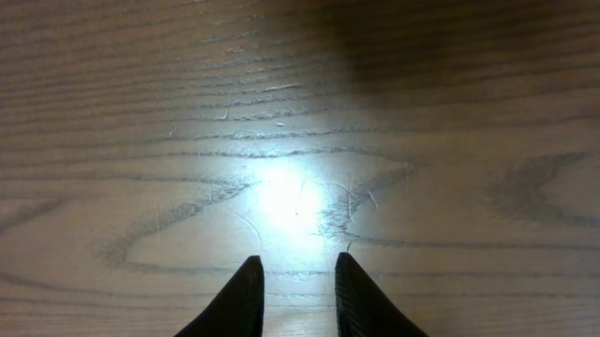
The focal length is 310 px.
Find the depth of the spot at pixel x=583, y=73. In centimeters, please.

12.8 cm

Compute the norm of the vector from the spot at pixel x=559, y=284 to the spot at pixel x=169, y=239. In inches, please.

9.0 in

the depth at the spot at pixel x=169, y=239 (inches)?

7.1 in

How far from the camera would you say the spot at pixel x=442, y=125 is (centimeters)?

14.1 cm

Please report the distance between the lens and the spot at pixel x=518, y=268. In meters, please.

0.172 m

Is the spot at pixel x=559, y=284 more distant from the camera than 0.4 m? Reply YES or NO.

NO

